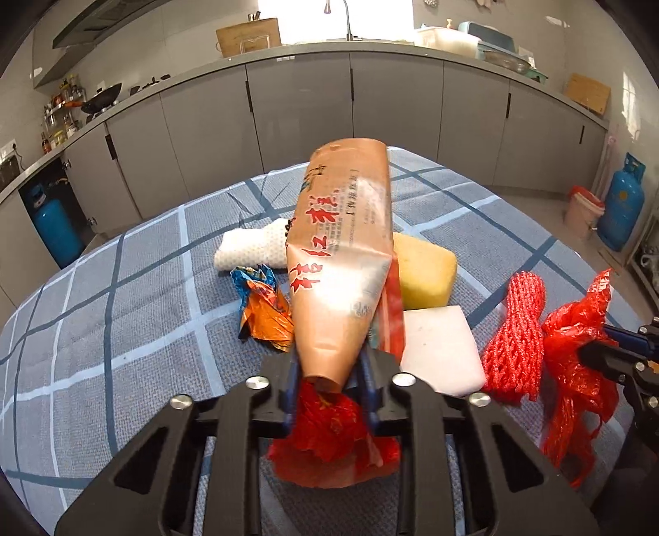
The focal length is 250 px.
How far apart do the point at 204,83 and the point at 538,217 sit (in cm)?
184.9

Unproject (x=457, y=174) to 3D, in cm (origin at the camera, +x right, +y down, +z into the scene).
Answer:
(20.6, -15.2, 34.3)

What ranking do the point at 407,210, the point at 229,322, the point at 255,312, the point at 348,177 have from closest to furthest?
the point at 348,177 → the point at 255,312 → the point at 229,322 → the point at 407,210

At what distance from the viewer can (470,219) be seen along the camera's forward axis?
0.828ft

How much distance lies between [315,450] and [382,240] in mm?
95

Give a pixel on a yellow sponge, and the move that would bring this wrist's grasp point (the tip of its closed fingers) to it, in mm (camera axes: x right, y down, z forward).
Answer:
(424, 272), offset (66, -33, 32)

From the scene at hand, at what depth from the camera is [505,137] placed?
0.97 m

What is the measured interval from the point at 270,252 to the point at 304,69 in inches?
38.92

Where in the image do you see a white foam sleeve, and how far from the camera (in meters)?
[251,248], 0.200 meters

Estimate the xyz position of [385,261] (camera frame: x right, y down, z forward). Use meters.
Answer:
(0.026, -0.004, 0.110)

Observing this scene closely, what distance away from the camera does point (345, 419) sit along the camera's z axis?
8.7cm

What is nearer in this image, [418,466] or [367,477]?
[418,466]

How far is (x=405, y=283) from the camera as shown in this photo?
159 millimetres

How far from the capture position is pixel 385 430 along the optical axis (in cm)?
6.5

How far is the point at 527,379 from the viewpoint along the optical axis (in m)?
0.10

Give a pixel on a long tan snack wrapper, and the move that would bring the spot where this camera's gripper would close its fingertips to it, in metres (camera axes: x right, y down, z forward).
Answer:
(342, 264), offset (0.007, -0.037, -0.024)

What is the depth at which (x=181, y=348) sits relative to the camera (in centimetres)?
16.1

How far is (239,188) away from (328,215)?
252 millimetres

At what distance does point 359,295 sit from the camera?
10.1 cm

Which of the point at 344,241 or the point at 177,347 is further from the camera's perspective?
the point at 177,347

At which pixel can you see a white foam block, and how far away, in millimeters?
(439,351), 125 millimeters

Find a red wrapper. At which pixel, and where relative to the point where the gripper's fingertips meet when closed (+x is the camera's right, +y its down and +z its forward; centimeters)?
(330, 437), offset (0.2, 3.0, -4.7)

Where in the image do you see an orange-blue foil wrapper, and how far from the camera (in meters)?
(264, 309), 0.152 meters
